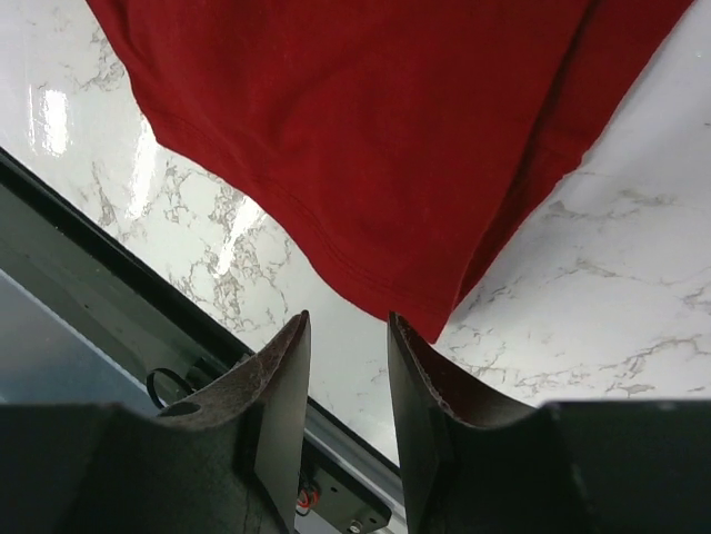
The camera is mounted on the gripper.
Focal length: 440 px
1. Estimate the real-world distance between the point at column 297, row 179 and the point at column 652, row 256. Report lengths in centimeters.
Best guess: 14.8 centimeters.
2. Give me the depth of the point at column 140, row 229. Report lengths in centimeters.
The point at column 140, row 229 sits about 29.4 centimeters away.
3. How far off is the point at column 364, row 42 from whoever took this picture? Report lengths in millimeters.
Roughly 149 millimeters from the viewpoint.
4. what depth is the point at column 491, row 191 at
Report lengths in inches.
It's about 6.3 inches away.
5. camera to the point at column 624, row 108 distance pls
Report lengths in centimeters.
Depth: 14.6 centimeters.
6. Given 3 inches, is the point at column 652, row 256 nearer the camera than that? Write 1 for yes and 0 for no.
0
